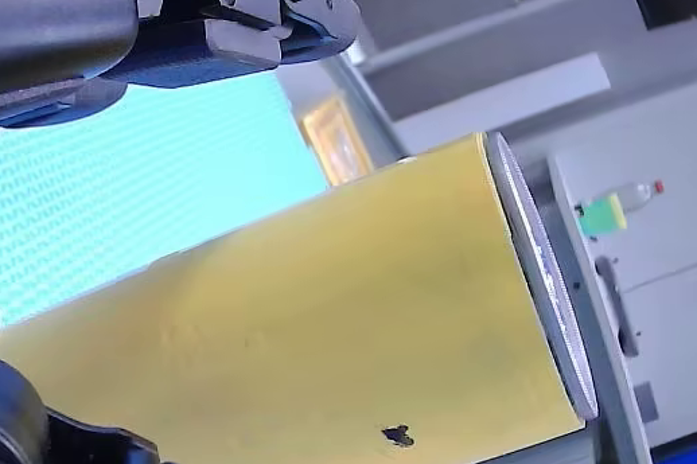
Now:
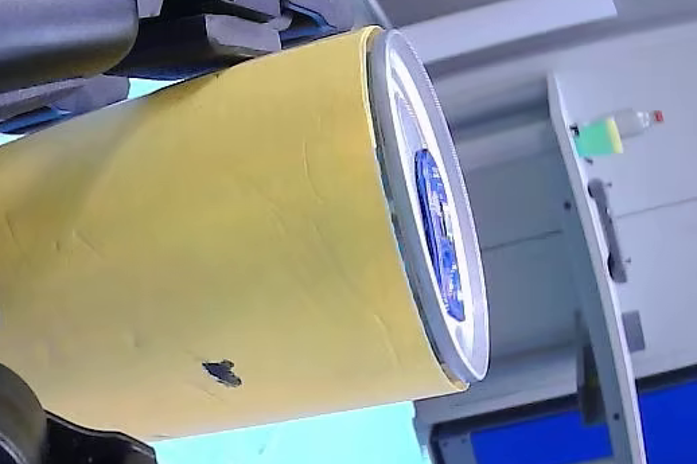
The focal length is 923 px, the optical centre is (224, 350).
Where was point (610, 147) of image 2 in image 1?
[614, 223]
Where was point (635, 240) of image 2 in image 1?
[643, 312]
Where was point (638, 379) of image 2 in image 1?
[653, 448]
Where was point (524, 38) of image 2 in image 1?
[522, 120]
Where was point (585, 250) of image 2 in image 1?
[597, 328]
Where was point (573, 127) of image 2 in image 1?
[578, 206]
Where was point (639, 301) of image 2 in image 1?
[651, 372]
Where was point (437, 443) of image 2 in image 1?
out of view
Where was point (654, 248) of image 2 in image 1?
[662, 318]
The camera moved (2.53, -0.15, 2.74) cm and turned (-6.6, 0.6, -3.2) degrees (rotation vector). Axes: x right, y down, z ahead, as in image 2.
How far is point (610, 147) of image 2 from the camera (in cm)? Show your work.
In image 1: (614, 223)
Lens distortion: too large to triangulate
Depth ≈ 162.8 cm
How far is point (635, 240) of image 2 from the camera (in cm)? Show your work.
In image 1: (643, 312)
Lens distortion: too large to triangulate
Depth ≈ 223.7 cm
